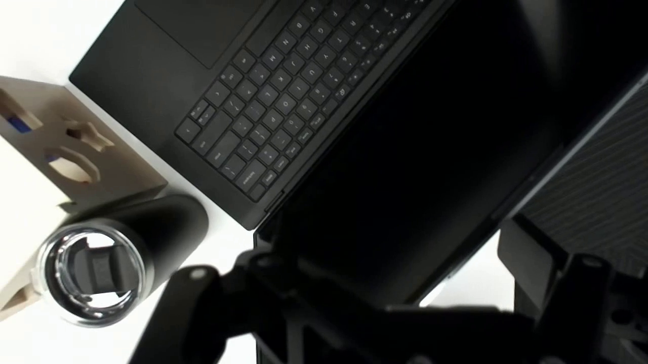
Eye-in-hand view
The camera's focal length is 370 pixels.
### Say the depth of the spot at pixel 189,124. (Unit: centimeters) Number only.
34.6

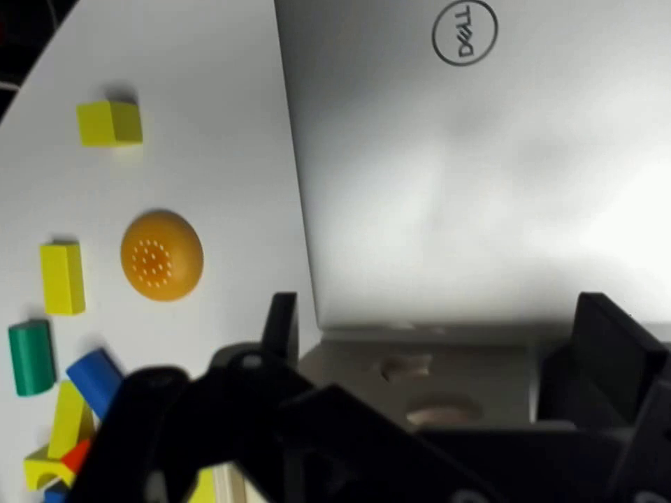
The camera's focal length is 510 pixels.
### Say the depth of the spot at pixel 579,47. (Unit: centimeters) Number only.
26.7

